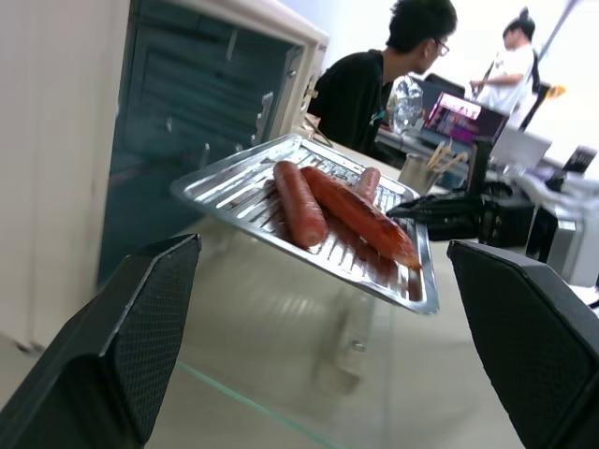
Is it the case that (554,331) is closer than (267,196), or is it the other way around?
(554,331)

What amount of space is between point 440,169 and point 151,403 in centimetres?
66.9

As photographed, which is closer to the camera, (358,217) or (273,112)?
(358,217)

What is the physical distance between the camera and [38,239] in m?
0.160

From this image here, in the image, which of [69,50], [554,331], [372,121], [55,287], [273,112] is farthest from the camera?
[372,121]

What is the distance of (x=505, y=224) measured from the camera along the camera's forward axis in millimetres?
264

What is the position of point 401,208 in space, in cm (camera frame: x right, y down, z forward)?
(8.9, -1.5, 32.1)

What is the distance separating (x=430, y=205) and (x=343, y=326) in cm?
12.5

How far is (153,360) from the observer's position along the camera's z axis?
71mm

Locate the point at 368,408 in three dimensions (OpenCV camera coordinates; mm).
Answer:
(46, 123, 245)

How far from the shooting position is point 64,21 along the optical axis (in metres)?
0.119

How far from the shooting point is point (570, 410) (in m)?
0.060

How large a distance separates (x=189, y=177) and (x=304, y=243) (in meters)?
0.092

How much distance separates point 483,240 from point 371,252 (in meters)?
0.097

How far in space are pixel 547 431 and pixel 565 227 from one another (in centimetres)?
20.8

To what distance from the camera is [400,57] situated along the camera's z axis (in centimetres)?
107.4

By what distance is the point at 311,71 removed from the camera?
371mm

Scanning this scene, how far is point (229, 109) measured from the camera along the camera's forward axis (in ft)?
1.340

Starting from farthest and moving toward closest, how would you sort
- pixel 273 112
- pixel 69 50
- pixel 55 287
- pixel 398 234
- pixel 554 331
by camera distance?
pixel 273 112, pixel 398 234, pixel 55 287, pixel 69 50, pixel 554 331

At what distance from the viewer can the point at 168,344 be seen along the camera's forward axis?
0.078m

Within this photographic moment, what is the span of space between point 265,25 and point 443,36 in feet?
3.362

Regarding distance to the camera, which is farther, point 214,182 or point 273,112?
point 273,112

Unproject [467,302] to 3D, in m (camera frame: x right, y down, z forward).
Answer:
(0.043, 0.020, 0.093)
